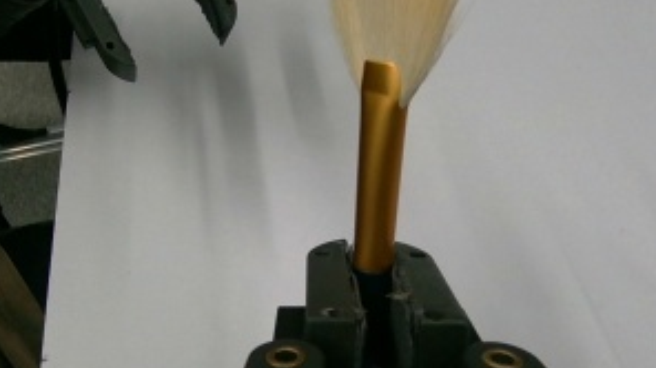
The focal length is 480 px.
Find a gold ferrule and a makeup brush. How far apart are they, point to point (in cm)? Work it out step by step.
Gold ferrule: at (384, 116), depth ~ 8.2 cm
Makeup brush: at (393, 12), depth ~ 7.6 cm
Difference across the image ~ 1.5 cm
Depth difference = 8.2 - 7.6 = 0.6 cm
Straight-line distance = sqrt(difference across the image**2 + depth difference**2) = sqrt(1.5**2 + 0.6**2) = 1.6 cm
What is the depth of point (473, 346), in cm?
7.3
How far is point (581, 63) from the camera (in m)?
0.309
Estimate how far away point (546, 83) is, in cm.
30.3
